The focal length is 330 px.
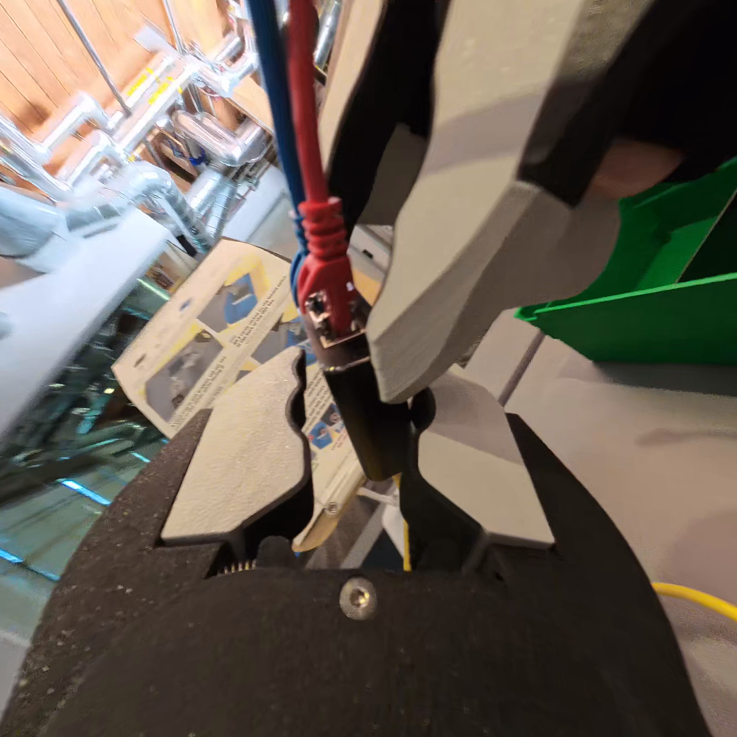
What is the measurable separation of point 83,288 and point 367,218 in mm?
3110

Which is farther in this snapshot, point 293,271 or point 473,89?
point 293,271

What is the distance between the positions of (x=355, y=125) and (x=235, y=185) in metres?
4.05

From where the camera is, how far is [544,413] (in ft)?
1.26

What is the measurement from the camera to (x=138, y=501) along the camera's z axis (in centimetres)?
6.6

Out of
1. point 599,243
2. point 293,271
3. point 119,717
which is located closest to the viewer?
point 119,717

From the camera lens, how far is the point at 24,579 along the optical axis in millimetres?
2982

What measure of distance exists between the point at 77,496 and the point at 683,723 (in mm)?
6067

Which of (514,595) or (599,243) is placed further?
(599,243)

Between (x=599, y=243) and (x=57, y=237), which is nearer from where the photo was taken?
(x=599, y=243)

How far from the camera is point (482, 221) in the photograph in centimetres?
5.1

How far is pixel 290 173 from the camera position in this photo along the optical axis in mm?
81

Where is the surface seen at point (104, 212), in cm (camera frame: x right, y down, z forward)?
(-184.0, -109.0, 224.2)

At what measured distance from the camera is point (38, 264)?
2173 mm

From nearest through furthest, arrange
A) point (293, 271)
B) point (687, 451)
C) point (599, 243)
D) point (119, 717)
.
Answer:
point (119, 717), point (599, 243), point (293, 271), point (687, 451)

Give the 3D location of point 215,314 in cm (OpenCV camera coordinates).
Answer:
(-21.9, -7.9, 46.3)

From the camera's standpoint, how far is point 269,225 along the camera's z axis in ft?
13.19

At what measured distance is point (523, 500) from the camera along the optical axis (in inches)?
2.71

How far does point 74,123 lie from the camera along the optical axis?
6.791 feet

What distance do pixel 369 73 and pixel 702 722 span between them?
0.13 m

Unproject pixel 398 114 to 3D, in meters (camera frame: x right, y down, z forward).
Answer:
(0.008, -0.072, 0.092)

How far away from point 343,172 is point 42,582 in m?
4.78

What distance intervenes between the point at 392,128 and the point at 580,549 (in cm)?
11.3
